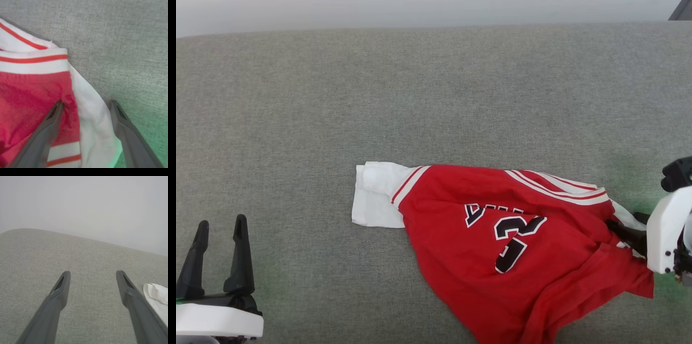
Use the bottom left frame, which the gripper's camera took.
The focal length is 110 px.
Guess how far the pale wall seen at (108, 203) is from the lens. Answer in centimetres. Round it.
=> 49 centimetres
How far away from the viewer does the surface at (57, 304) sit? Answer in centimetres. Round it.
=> 7 centimetres
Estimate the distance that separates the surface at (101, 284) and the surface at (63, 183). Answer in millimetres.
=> 446 millimetres
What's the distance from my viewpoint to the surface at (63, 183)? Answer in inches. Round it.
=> 19 inches
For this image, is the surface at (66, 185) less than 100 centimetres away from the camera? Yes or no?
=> yes
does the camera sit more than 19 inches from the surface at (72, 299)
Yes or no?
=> no
